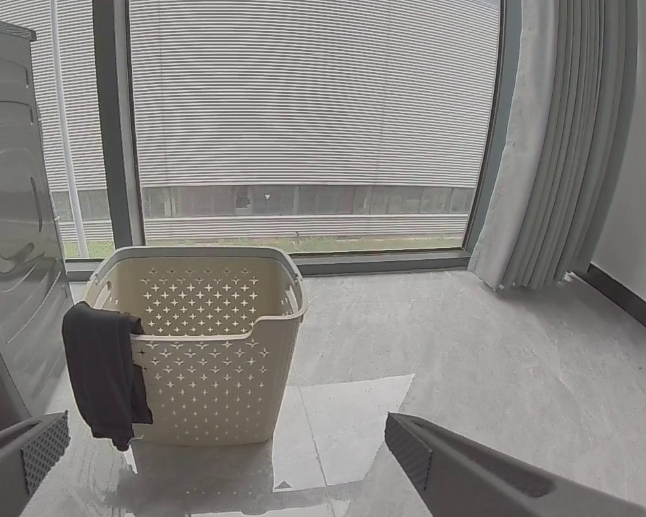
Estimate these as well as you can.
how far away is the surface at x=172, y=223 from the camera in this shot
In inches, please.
45.3 in

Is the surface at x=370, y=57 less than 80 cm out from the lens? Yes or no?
No

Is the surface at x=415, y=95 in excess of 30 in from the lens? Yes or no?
Yes

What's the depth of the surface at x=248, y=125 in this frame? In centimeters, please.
109.2 cm

